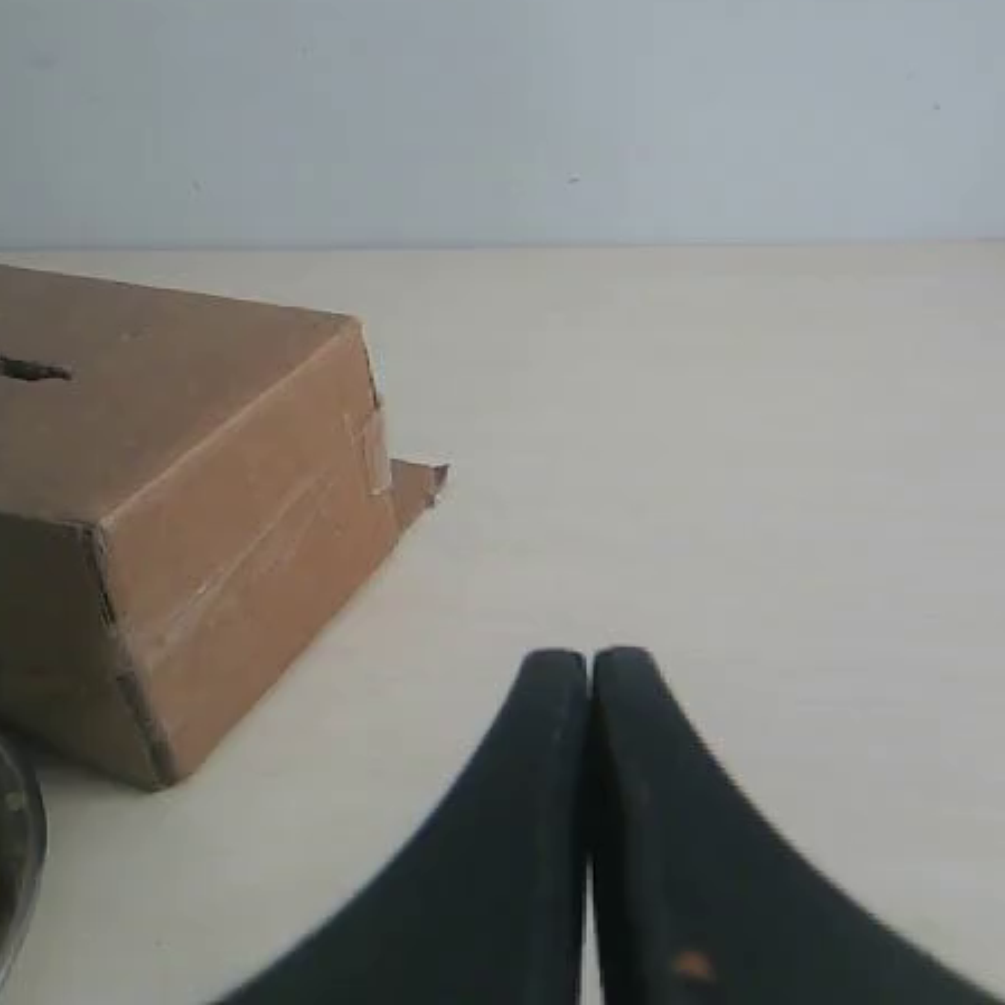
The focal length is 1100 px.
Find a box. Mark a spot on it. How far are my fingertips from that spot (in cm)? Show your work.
Where the fingertips would meet: at (592, 734), depth ≈ 12.0 cm
Box: at (113, 493), depth ≈ 30.5 cm
Ahead = object depth − fingertip depth = 30.5 − 12.0 = 18.5 cm
Right of the fingertips ≈ -12.9 cm
Down from the fingertips ≈ -1.5 cm
Total distance = √(ahead² + right² + down²) = √(18.5² + (-12.9)² + (-1.5)²) = 22.6 cm
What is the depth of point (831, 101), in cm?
63.1
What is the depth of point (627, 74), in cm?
63.5
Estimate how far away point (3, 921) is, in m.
0.305
